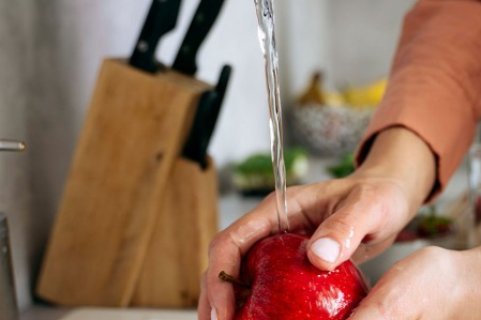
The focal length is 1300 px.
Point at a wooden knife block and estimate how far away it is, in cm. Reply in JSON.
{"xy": [133, 197], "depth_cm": 100.2}
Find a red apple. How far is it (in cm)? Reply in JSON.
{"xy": [287, 306], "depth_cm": 72.8}
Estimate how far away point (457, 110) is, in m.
0.978
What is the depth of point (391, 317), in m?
0.718
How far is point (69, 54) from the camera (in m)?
1.077
